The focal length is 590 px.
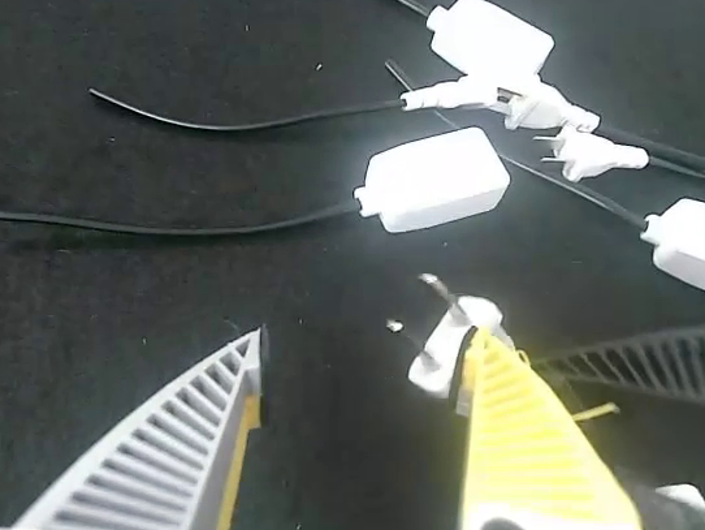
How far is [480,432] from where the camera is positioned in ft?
0.28

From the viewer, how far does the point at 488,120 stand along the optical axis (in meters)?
0.26

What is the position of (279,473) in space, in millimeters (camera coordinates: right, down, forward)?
(-22, 62, 177)

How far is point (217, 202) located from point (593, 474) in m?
0.17

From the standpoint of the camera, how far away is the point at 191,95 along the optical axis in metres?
0.23

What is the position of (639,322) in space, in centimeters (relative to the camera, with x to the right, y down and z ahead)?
(10.8, 2.2, 22.8)

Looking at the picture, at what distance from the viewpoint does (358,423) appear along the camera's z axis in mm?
188

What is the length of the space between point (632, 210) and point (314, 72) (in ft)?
0.48

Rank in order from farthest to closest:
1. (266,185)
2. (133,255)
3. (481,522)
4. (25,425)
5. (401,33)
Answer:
(401,33) → (266,185) → (133,255) → (25,425) → (481,522)

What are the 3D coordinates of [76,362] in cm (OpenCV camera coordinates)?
(-8.5, 3.0, 17.9)

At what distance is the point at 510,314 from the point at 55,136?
0.589ft

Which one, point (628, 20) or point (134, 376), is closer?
point (134, 376)

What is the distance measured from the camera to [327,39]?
26.4 cm

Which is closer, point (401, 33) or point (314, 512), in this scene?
point (314, 512)

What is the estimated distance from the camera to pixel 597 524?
0.07 metres

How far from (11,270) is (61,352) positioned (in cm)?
3.4

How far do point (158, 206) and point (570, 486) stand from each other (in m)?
0.17

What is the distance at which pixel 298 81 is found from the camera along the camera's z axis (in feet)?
0.82

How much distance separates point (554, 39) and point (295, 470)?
23.8 centimetres

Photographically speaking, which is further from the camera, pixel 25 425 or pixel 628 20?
pixel 628 20

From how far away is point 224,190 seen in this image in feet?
0.71

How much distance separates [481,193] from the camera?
0.22 meters

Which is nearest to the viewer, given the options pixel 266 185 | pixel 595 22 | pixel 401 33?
pixel 266 185
